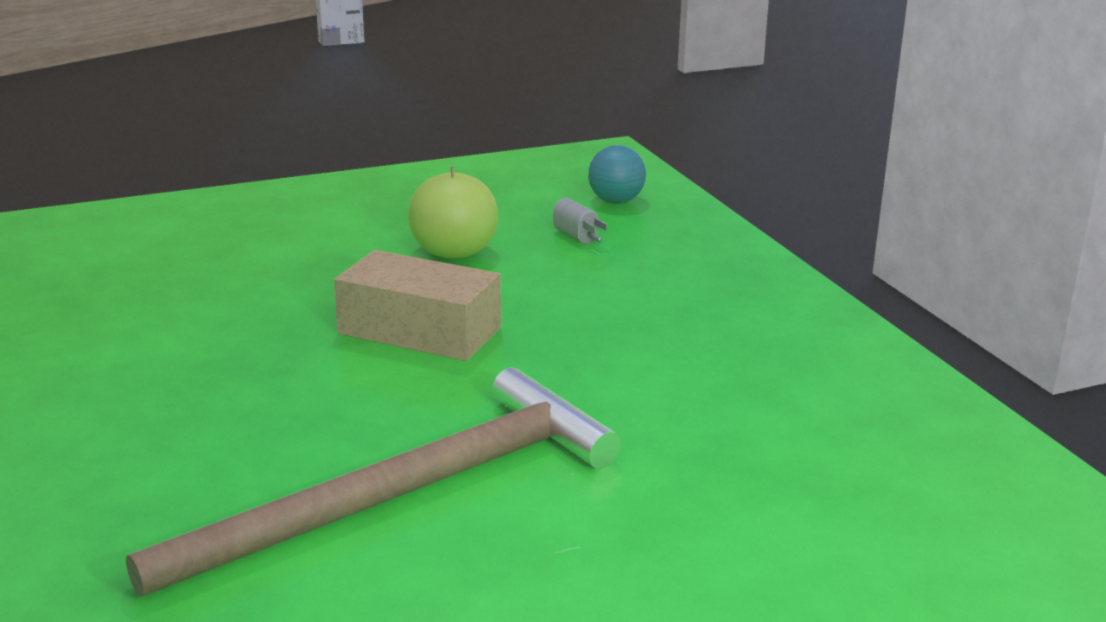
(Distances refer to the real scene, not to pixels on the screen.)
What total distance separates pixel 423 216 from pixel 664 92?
288.9cm

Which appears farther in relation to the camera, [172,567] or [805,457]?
[805,457]

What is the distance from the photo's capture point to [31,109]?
3741 mm

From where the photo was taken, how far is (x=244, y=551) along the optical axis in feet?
2.578

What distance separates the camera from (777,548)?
0.813m

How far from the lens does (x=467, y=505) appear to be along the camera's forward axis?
84.9 centimetres

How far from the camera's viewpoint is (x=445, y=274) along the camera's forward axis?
1.048 meters

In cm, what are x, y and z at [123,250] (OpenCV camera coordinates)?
(-38.3, -5.4, 120.3)

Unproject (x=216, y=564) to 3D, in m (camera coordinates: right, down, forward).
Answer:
(-0.194, 0.146, 0.777)

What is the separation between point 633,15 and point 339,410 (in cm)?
402.7

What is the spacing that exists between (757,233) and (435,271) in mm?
350

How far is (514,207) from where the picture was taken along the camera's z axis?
130.6cm

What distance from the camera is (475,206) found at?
115.7cm

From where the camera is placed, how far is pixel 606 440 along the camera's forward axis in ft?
2.892

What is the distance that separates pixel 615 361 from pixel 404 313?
165 millimetres

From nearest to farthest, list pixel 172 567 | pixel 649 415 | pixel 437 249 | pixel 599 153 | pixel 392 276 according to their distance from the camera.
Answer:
1. pixel 172 567
2. pixel 649 415
3. pixel 392 276
4. pixel 437 249
5. pixel 599 153

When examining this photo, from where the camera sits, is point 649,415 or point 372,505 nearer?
point 372,505
